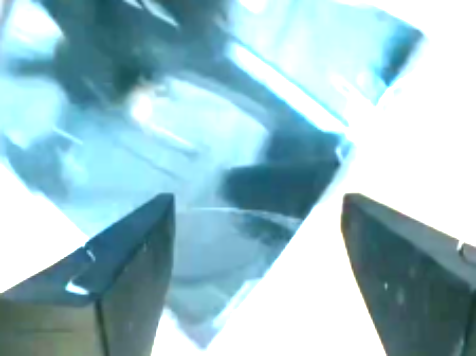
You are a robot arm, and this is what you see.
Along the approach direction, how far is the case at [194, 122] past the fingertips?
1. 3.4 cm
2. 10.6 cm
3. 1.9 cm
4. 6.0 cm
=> 1
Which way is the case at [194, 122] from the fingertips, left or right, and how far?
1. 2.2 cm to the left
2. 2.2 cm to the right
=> 1
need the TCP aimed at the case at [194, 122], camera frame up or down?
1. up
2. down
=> 1
